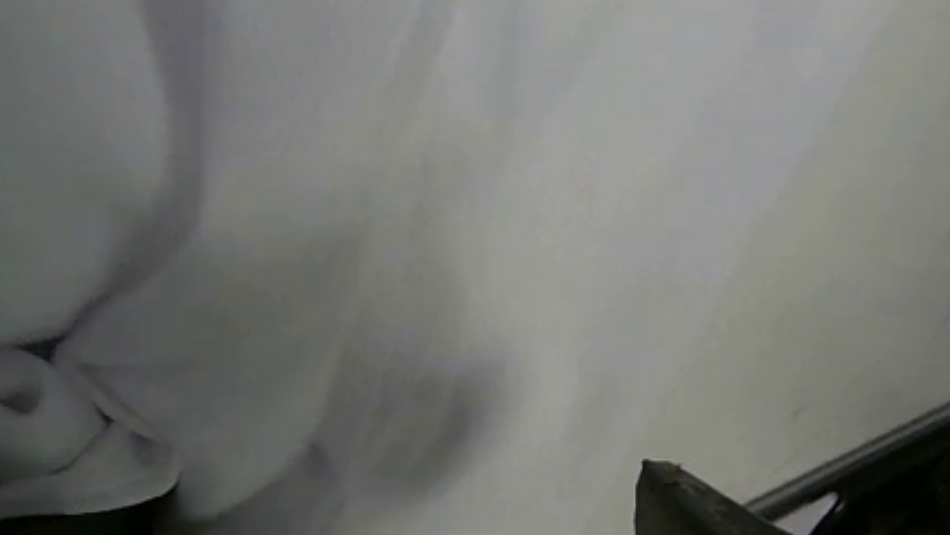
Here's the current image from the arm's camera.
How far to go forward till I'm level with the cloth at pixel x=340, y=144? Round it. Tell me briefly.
To be level with the cloth at pixel x=340, y=144, the gripper must still advance 3 cm.
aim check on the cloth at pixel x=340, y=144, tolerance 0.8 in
No
